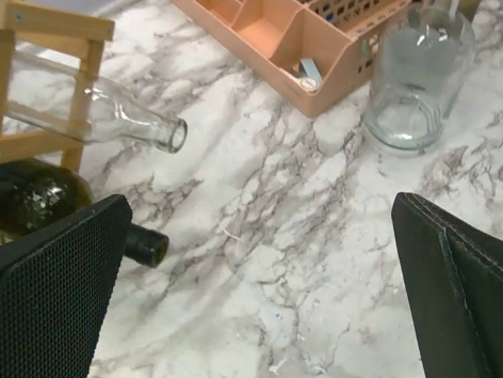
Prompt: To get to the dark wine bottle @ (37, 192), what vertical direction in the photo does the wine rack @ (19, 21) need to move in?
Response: down

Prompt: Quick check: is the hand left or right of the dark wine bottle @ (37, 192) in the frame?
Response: right

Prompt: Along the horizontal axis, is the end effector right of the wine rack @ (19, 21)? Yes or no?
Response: yes

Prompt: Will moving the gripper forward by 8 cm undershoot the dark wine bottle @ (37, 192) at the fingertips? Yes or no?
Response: yes

